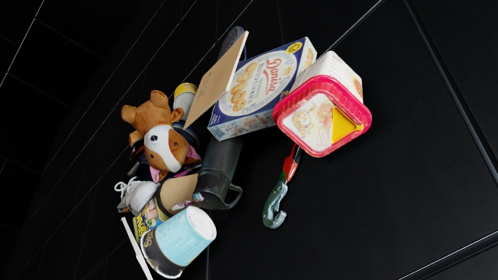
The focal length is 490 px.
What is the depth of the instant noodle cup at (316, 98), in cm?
73.1
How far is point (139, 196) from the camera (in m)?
1.129
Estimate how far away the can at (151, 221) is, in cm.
107.2
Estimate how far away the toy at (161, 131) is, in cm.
109.2
